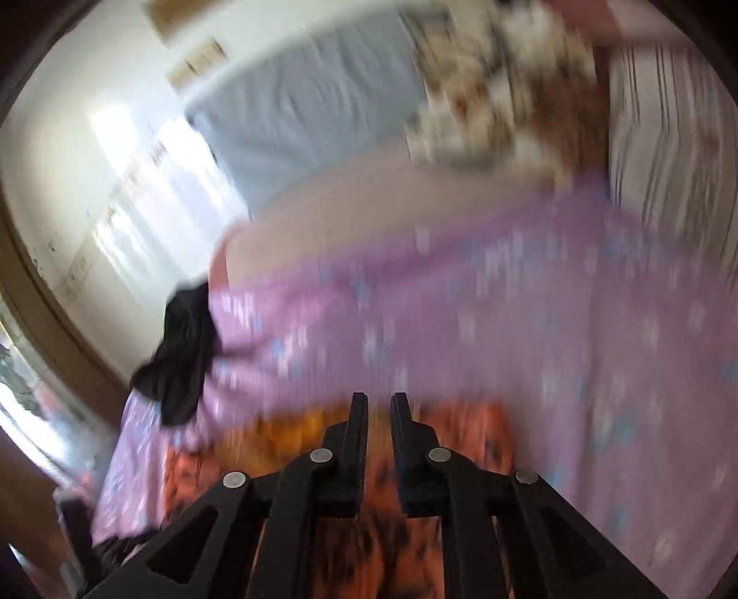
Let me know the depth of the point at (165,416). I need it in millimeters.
398
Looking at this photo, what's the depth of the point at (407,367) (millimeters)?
274
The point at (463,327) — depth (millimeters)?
276
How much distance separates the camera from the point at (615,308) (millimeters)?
189
